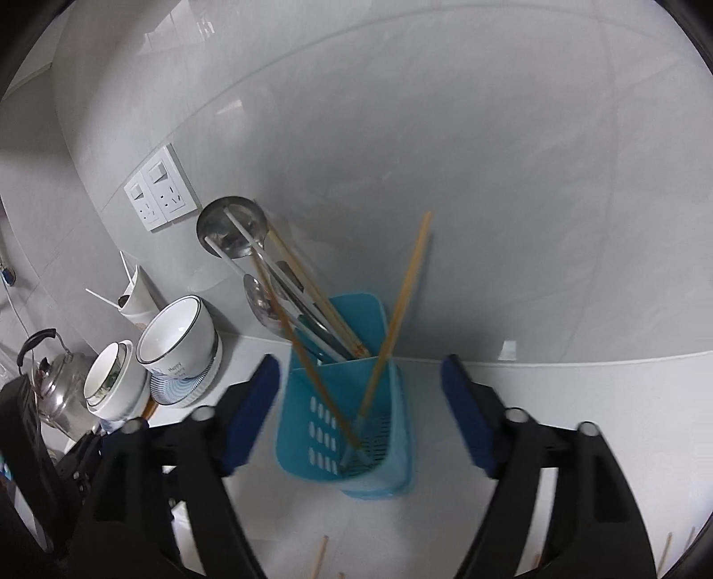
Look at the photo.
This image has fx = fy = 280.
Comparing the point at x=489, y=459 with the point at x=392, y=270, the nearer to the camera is the point at x=489, y=459.
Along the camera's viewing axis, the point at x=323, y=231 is 24cm out.
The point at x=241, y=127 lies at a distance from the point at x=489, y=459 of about 26cm.
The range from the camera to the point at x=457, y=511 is 18cm.
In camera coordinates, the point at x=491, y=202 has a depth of 17cm.
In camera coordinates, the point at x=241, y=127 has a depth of 18cm.
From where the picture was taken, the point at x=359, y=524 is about 19cm away.
